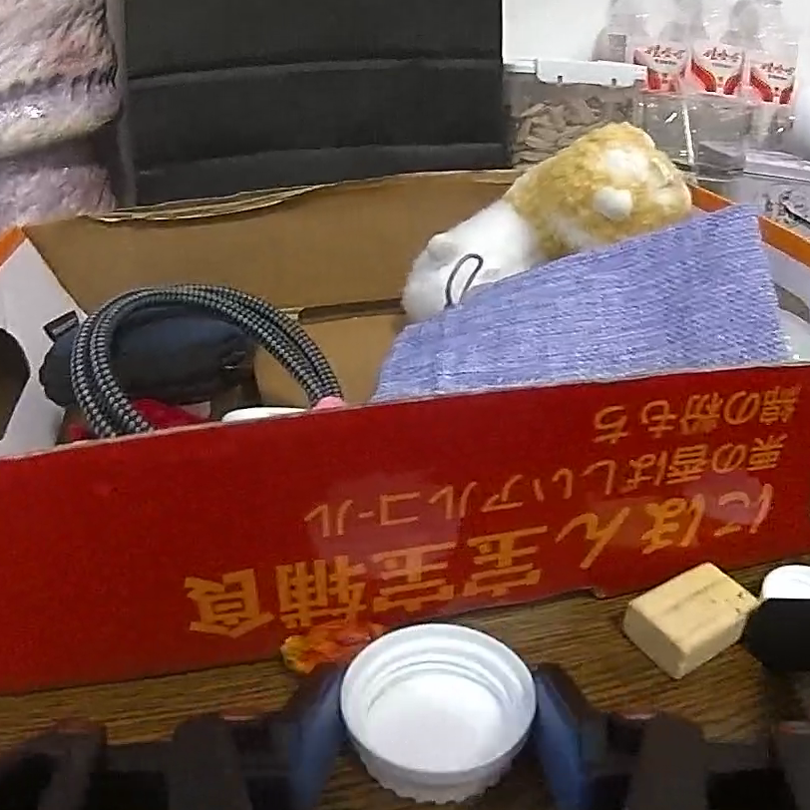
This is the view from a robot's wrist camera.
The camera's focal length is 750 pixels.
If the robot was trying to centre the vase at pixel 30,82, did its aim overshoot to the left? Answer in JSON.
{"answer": "no"}
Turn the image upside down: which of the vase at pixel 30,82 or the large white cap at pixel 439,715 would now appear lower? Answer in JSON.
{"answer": "the vase"}
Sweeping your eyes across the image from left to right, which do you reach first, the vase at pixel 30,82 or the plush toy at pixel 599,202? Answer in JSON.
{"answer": "the vase"}
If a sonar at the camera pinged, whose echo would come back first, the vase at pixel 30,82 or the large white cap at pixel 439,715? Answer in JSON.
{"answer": "the large white cap"}
